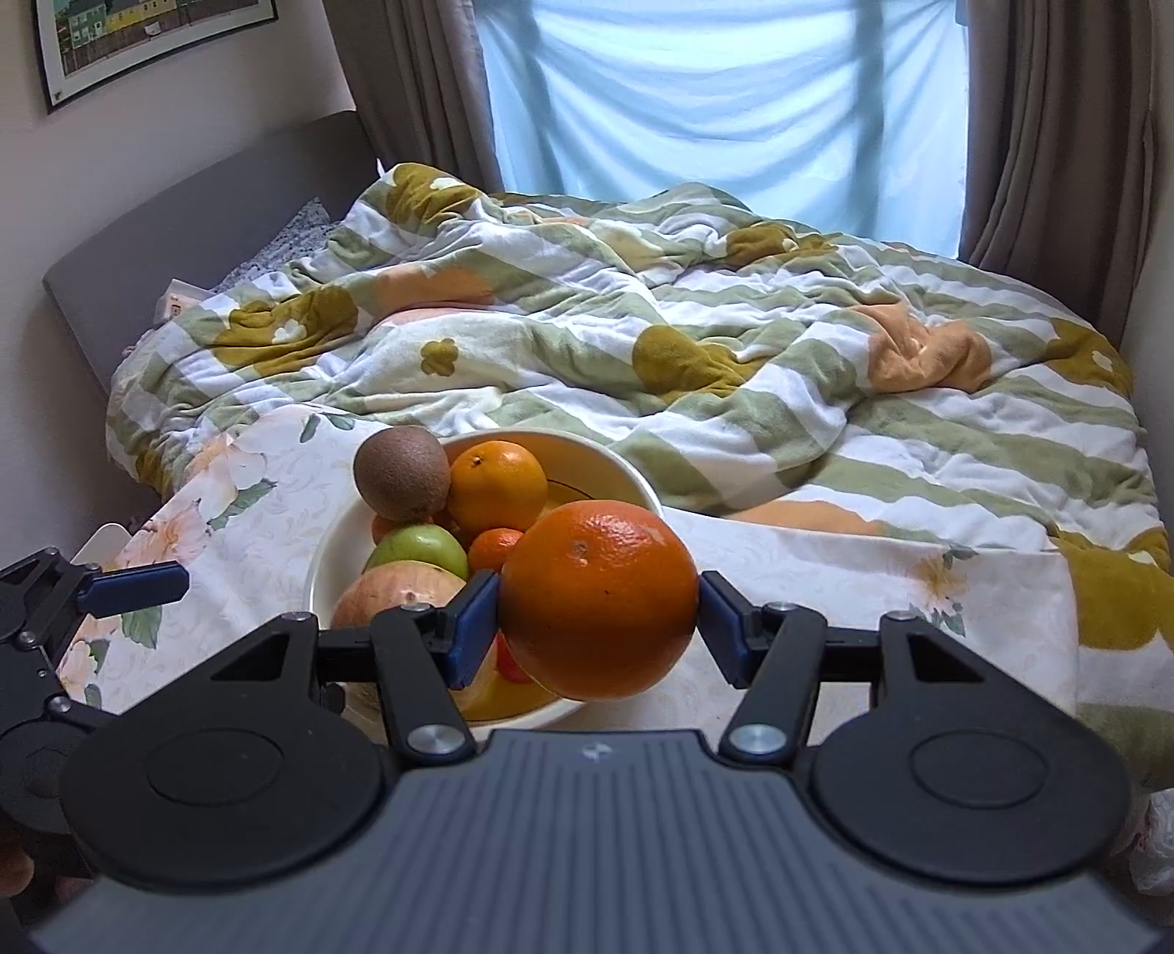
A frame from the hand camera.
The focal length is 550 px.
Estimate the real-world distance between the large orange seen at <596, 604> and the white bowl seen at <580, 468>.
Answer: In the real scene, the large orange seen at <596, 604> and the white bowl seen at <580, 468> are separated by 0.20 m, point to point.
Could a parallel gripper set to 0.1 m close around the large orange seen at <596, 604>? Reply YES or NO.
Answer: YES.
From where this photo was taken, how far away is the large orange seen at <596, 604>?
Answer: In camera coordinates, the large orange seen at <596, 604> has a depth of 0.11 m.
